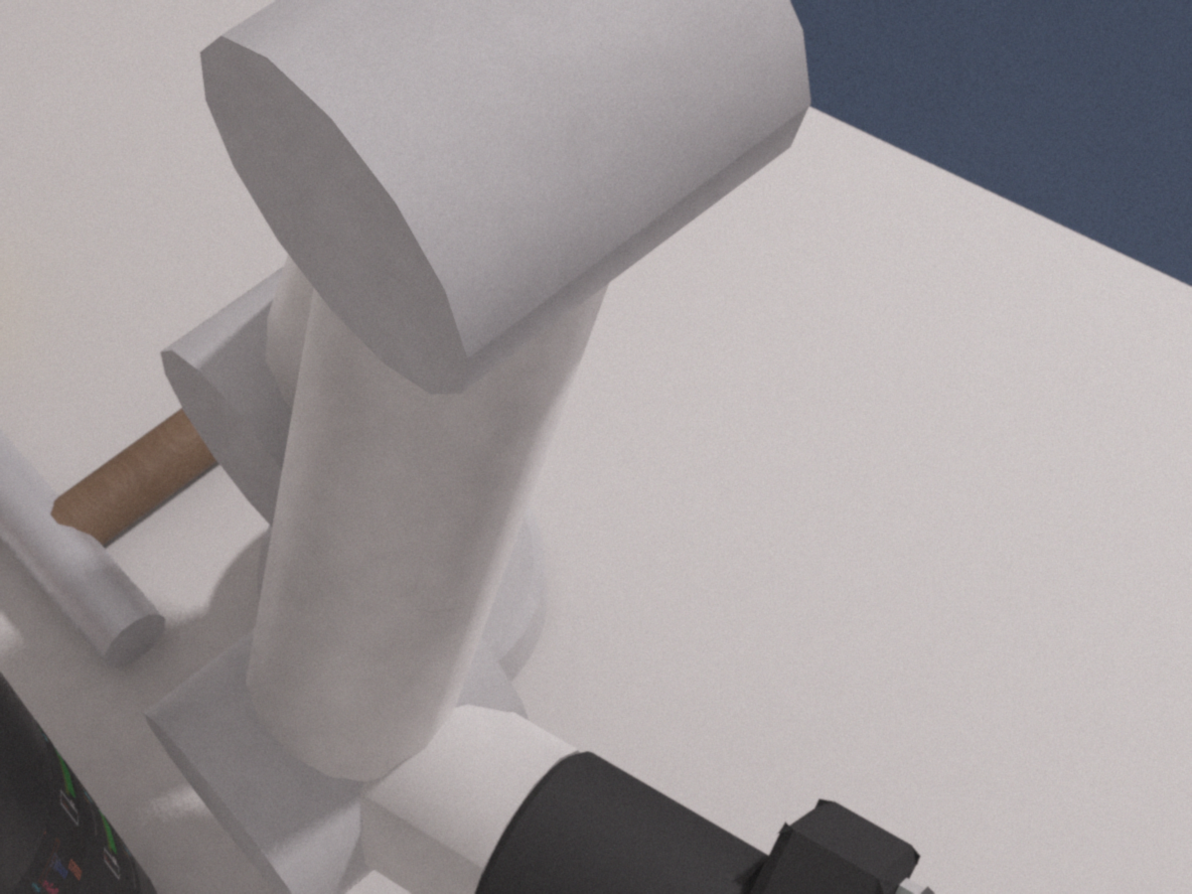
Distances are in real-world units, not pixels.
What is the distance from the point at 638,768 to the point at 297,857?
0.601ft

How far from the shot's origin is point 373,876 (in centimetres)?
69.6

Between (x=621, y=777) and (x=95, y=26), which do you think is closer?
(x=621, y=777)

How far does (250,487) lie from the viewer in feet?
2.00

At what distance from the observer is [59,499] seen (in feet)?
2.45

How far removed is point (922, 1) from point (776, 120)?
5.386 ft

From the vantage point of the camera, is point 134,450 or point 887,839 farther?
point 134,450

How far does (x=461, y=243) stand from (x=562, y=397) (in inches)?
4.11

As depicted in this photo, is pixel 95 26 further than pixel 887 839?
Yes

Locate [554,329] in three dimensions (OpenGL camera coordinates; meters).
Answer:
(-0.008, 0.024, -0.404)

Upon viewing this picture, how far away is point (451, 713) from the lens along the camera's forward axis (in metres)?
0.57

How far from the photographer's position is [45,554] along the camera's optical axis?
73.2 cm

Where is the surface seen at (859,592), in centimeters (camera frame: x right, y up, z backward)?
(10.0, -5.5, -74.7)

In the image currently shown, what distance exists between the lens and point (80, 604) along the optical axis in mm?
723

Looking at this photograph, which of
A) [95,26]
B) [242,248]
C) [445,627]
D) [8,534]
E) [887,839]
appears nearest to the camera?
[445,627]

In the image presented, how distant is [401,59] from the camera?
0.34 m

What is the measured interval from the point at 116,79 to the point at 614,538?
318 millimetres

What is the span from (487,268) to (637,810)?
25.1cm

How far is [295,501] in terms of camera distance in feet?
1.56

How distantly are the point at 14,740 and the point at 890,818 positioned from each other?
0.32 metres

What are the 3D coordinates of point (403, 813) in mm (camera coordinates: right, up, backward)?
(-55, -104, -562)

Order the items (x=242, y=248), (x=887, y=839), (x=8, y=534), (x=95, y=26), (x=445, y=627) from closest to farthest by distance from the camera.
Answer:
(x=445, y=627) → (x=887, y=839) → (x=8, y=534) → (x=242, y=248) → (x=95, y=26)

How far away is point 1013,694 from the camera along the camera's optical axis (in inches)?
28.58
